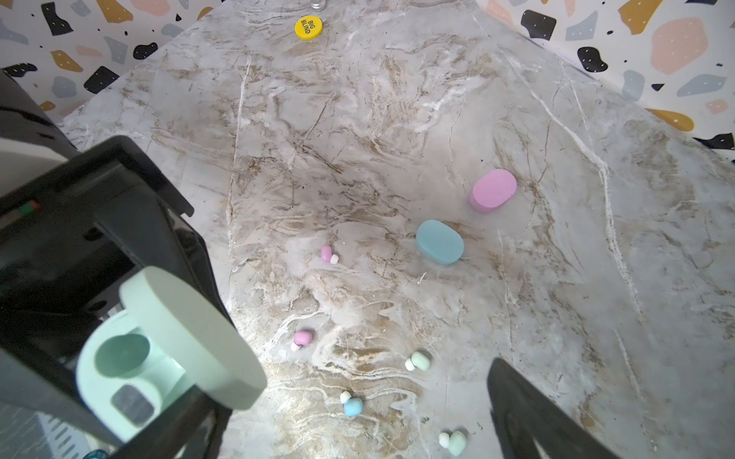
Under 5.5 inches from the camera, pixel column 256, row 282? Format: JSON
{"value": false}
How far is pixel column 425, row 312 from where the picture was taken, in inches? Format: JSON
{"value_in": 12.4}
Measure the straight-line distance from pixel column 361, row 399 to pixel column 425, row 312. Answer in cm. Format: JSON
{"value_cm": 11.9}
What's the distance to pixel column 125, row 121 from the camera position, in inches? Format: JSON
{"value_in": 17.4}
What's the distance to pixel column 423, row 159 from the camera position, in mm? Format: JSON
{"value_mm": 376}
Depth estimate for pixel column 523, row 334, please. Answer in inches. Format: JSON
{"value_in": 11.8}
